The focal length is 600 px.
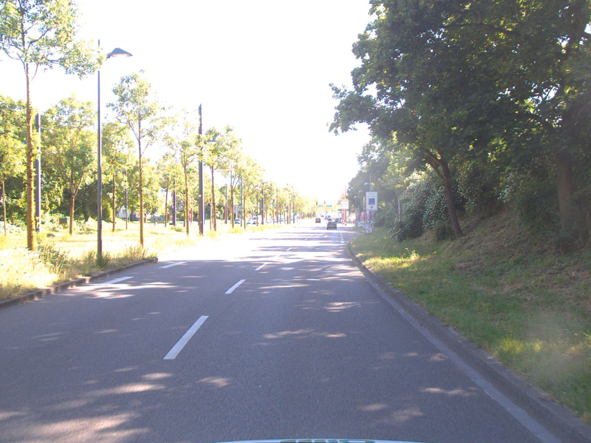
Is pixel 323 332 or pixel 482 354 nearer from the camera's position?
pixel 482 354

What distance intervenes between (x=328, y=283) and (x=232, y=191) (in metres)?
39.3

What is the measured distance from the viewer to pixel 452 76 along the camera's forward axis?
13.2 metres

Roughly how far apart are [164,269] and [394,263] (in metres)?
7.17

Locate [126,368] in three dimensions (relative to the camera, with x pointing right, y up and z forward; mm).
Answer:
(-1765, -1468, 6235)

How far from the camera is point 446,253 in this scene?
19898 mm

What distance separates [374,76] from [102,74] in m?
8.16

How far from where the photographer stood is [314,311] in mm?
10182

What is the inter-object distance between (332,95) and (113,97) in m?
8.80

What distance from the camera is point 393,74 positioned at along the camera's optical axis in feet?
48.7

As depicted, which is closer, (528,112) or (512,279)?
(512,279)

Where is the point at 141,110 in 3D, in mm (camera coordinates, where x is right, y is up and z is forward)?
(-5836, 4011, 22548)

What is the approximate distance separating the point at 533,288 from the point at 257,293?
18.1ft

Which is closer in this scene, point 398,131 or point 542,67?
point 542,67

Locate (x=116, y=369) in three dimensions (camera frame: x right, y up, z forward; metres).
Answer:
(-1.86, -1.46, 6.20)

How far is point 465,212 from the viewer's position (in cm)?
2889

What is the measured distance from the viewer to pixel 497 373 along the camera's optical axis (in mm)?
5782

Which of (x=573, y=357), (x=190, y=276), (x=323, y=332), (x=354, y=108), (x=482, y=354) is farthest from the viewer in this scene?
(x=354, y=108)

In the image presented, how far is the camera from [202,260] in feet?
74.4

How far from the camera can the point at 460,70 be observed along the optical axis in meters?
13.3

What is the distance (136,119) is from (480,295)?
18041mm

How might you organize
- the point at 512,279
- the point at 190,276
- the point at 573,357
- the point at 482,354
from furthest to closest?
the point at 190,276
the point at 512,279
the point at 482,354
the point at 573,357

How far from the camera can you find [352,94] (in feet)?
78.8
